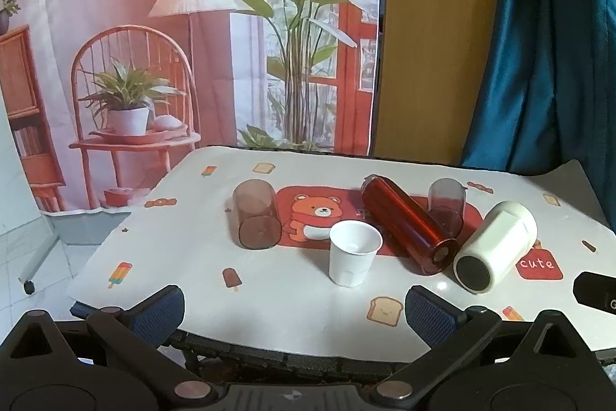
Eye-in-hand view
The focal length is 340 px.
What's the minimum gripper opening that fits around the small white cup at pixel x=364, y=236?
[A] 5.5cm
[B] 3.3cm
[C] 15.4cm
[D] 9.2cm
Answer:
A
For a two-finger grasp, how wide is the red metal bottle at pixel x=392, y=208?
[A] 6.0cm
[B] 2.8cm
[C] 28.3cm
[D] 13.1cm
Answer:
A
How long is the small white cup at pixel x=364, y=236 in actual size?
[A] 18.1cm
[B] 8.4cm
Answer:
B
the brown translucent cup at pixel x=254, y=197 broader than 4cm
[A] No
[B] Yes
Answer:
B
